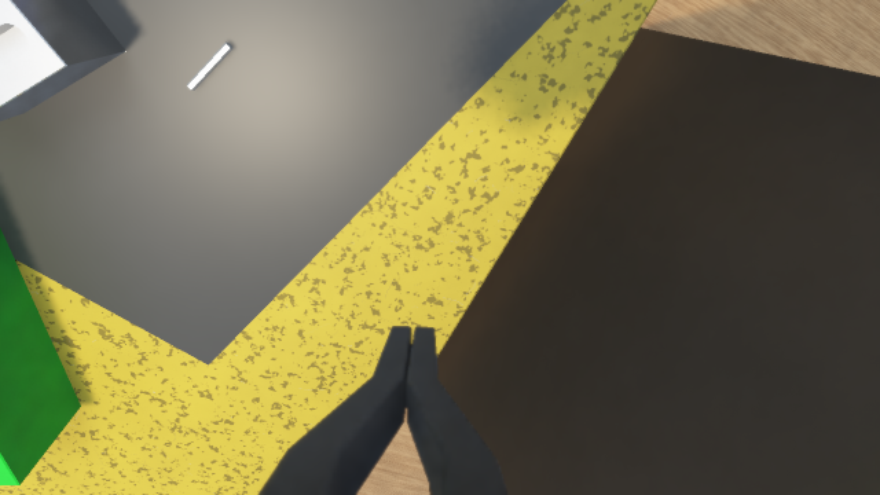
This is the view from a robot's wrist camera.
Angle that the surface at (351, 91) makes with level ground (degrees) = 0
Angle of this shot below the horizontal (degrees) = 60
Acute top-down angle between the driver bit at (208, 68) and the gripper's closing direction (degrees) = 41
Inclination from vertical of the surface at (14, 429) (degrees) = 0
